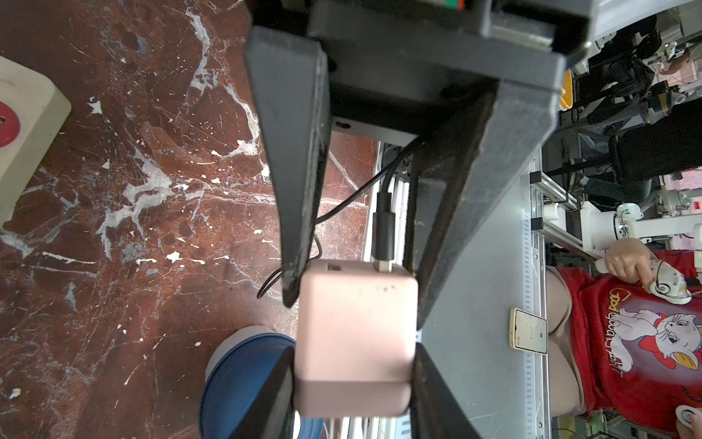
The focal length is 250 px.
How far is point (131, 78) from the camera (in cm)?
23.9
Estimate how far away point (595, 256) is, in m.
0.771
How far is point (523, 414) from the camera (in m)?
0.522
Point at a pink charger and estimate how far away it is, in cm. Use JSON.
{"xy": [357, 317], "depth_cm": 8.0}
